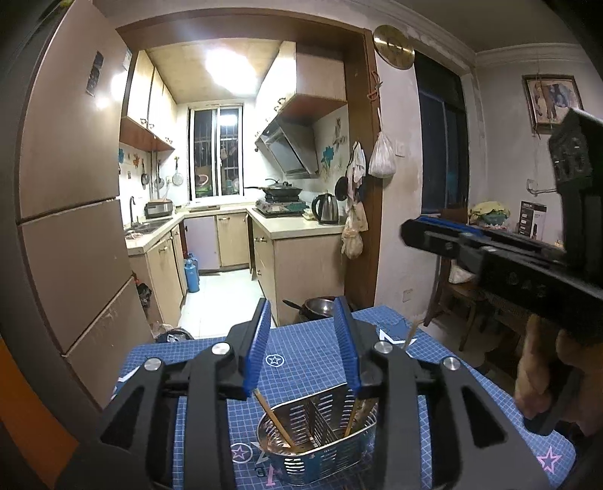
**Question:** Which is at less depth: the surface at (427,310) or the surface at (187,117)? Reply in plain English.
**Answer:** The surface at (427,310) is nearer.

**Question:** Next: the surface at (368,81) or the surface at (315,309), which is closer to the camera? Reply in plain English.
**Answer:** the surface at (368,81)

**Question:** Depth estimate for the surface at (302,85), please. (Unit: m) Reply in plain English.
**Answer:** That's 1.19 metres.

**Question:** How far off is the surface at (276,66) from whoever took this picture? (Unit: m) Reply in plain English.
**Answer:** 1.53 metres, roughly.

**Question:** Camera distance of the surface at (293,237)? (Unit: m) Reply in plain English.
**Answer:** Depth: 1.43 metres.

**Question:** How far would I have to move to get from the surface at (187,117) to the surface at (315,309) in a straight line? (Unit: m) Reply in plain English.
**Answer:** I get 2.92 metres.

